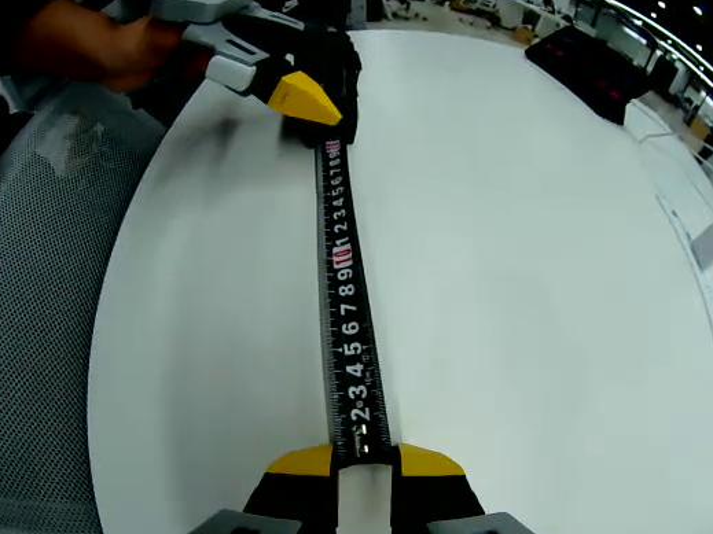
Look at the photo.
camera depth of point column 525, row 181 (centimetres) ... 19.0
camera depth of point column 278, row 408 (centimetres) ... 12.4
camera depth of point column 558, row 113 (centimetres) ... 25.4
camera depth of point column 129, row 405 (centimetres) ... 12.3
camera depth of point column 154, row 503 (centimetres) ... 9.4
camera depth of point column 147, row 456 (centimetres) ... 10.8
